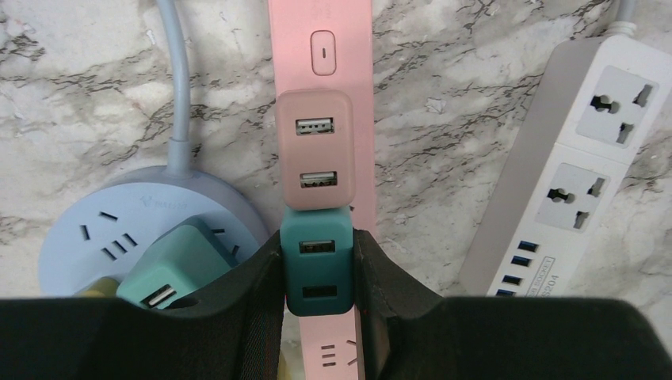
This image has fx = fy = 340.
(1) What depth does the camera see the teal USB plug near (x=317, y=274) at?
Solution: The teal USB plug near (x=317, y=274) is at a depth of 12 cm.
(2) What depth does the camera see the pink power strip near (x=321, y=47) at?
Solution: The pink power strip near (x=321, y=47) is at a depth of 14 cm.
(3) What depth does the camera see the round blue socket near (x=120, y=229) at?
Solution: The round blue socket near (x=120, y=229) is at a depth of 16 cm.
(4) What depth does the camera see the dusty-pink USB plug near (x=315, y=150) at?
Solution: The dusty-pink USB plug near (x=315, y=150) is at a depth of 11 cm.
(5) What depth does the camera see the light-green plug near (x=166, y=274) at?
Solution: The light-green plug near (x=166, y=274) is at a depth of 12 cm.
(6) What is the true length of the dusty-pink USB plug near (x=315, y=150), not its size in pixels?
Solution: The true length of the dusty-pink USB plug near (x=315, y=150), not its pixel size, is 4 cm.
